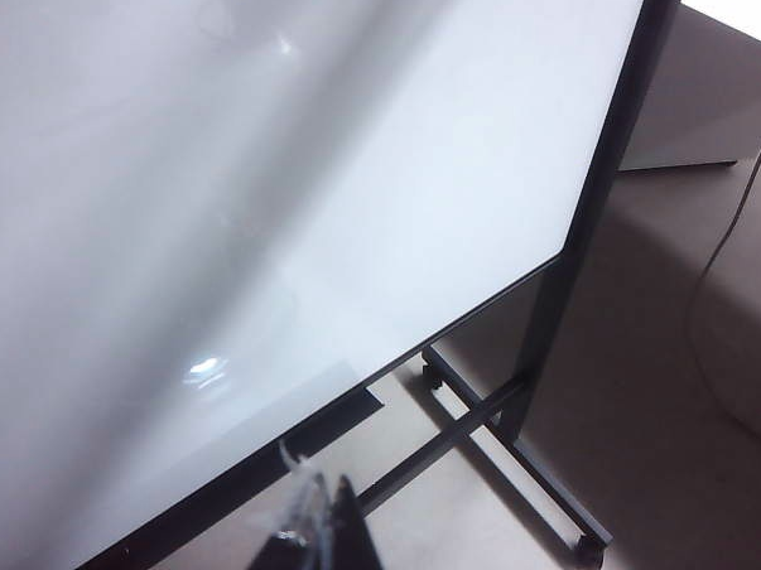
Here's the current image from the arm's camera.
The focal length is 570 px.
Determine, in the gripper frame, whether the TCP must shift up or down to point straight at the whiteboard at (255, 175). down
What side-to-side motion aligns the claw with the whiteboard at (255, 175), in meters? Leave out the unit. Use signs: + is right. -0.071
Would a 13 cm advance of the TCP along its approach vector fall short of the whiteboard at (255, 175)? Yes.
